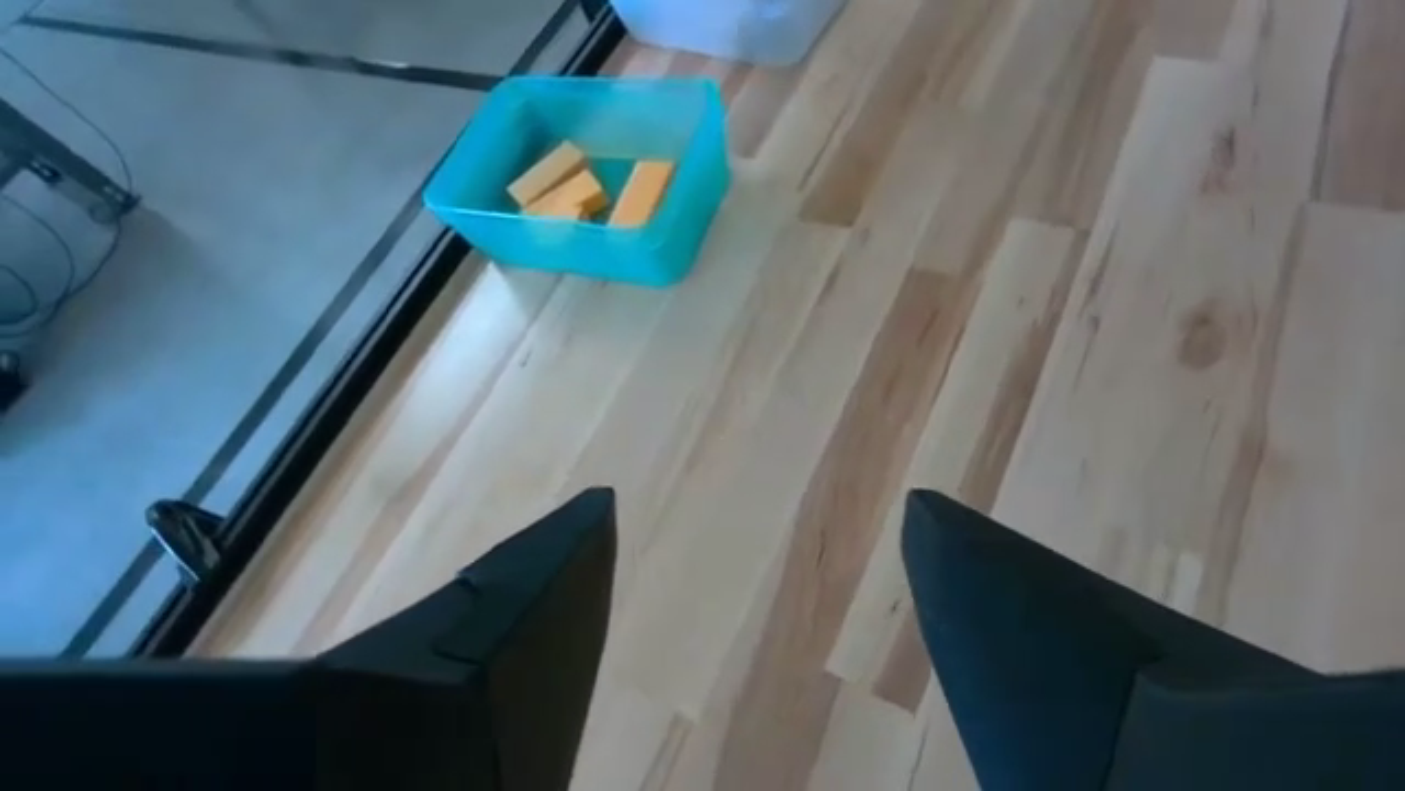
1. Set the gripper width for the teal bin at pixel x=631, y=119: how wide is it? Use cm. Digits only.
20
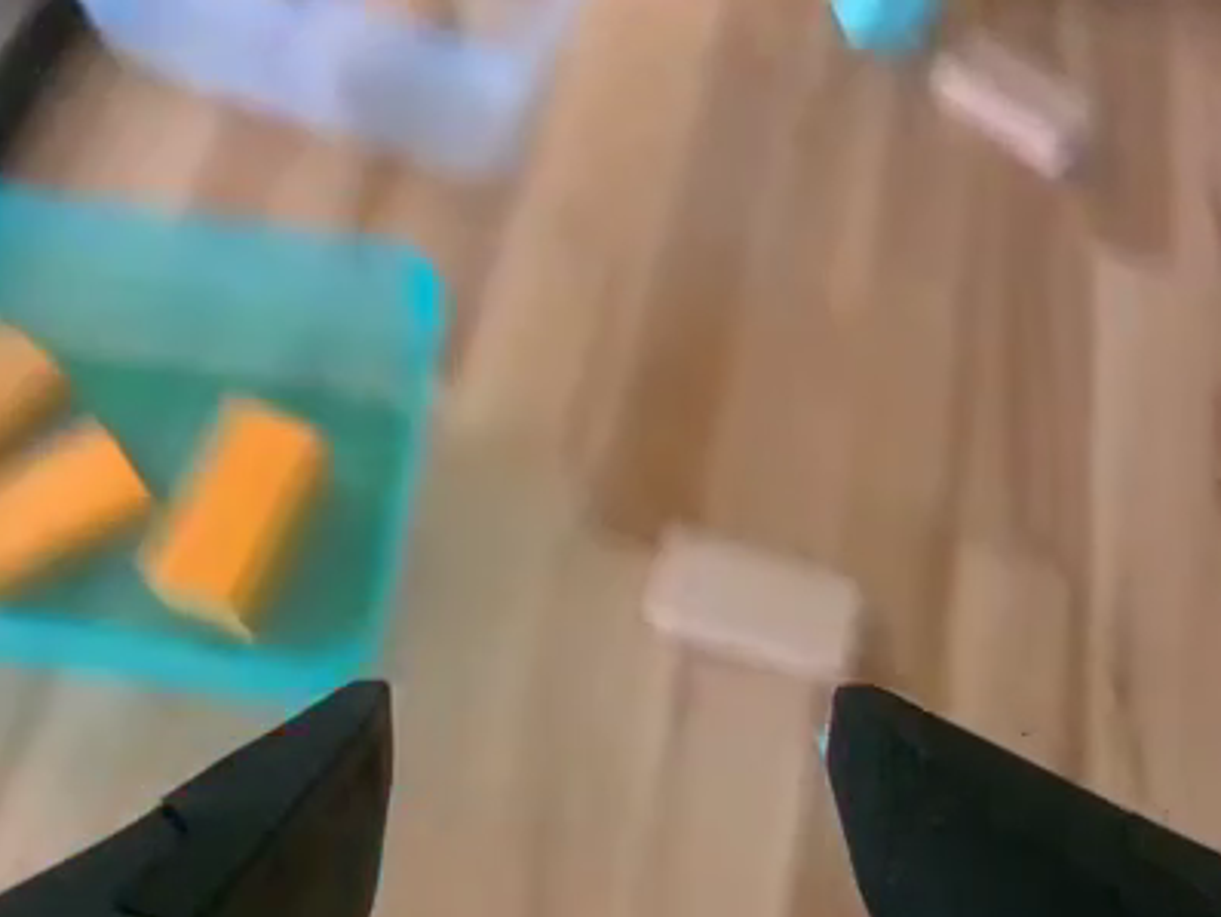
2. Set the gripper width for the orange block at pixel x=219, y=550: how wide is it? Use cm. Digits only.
3
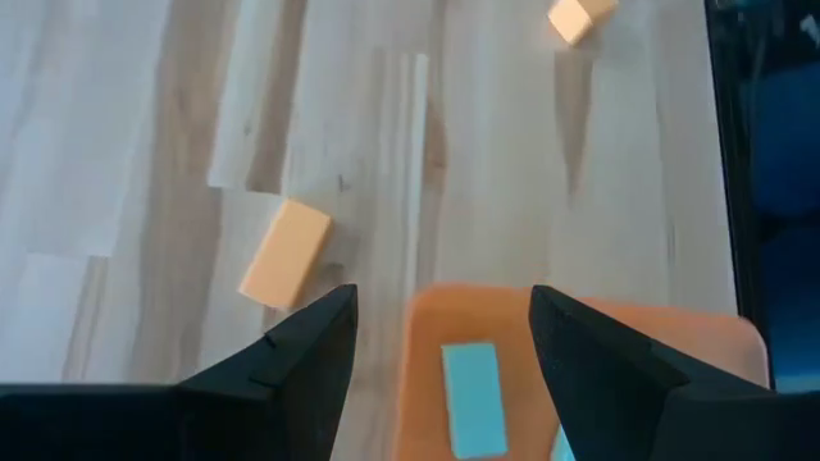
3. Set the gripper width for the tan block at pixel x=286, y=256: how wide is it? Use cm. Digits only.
3
